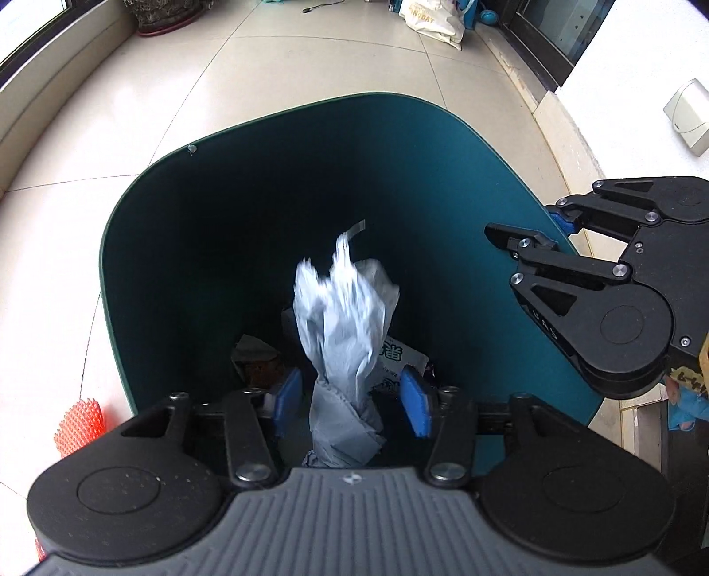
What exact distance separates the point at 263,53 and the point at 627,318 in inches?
33.87

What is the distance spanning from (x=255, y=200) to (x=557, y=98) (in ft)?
2.48

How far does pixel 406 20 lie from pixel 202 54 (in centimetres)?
64.2

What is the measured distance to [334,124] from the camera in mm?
181

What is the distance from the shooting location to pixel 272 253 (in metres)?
0.26

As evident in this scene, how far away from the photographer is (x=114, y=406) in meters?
0.32

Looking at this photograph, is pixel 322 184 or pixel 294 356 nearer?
pixel 322 184

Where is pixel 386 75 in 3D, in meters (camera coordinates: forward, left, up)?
(0.628, -0.080, 0.502)

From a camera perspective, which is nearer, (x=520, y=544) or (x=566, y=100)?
(x=520, y=544)

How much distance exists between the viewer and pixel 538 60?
2.359ft

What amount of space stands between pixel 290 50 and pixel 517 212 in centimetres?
76.6

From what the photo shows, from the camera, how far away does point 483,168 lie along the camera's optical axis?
177 millimetres

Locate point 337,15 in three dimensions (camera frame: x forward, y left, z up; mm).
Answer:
(769, 42, 891)

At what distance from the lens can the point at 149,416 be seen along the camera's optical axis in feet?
0.25

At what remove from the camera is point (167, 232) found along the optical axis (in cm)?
17.0

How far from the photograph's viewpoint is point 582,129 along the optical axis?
49.8 centimetres

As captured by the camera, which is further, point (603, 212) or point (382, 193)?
point (382, 193)

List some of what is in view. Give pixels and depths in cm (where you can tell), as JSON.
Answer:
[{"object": "dark teal trash bin", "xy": [222, 213], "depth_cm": 20.0}, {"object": "crumpled grey-white tissue", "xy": [346, 319]}]
